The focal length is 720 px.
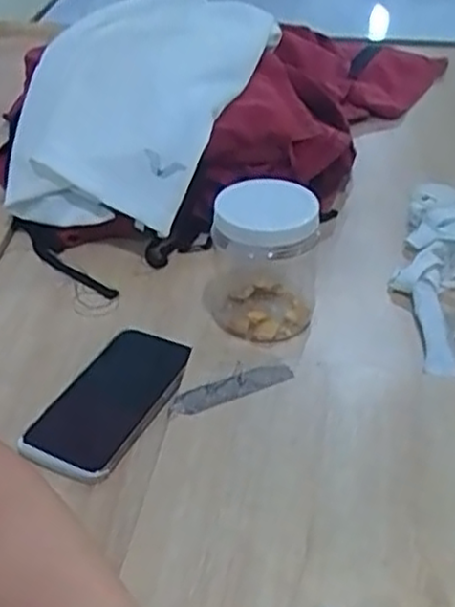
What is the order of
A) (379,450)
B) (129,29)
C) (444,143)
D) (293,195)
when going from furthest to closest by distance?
(444,143) > (129,29) > (293,195) > (379,450)

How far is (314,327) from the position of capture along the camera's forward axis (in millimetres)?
686

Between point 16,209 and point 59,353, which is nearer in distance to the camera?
point 59,353

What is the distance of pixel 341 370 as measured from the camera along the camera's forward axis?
0.589 m

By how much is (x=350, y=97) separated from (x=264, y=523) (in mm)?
776

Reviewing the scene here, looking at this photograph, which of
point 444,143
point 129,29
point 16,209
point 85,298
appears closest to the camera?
point 85,298

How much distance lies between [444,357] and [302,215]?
181mm

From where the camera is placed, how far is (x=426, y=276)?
2.398ft

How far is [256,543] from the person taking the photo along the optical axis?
17.61 inches

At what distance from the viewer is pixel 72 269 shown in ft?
2.483

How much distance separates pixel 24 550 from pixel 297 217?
1.277 ft

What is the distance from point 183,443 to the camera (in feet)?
1.646

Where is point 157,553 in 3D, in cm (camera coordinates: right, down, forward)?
(-4.4, 15.7, 44.6)

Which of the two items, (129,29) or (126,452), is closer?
(126,452)

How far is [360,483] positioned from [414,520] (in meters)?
0.043

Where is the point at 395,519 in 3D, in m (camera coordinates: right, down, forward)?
(0.110, 0.141, 0.460)

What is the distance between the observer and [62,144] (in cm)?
78.8

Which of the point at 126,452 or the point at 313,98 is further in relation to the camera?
the point at 313,98

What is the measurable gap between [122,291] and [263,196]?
18.0cm

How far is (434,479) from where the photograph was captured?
48.8cm

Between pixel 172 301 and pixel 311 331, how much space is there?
142mm

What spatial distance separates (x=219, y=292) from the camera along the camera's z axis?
0.716 meters

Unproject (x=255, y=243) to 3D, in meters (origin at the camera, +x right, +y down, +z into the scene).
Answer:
(0.024, -0.050, 0.606)
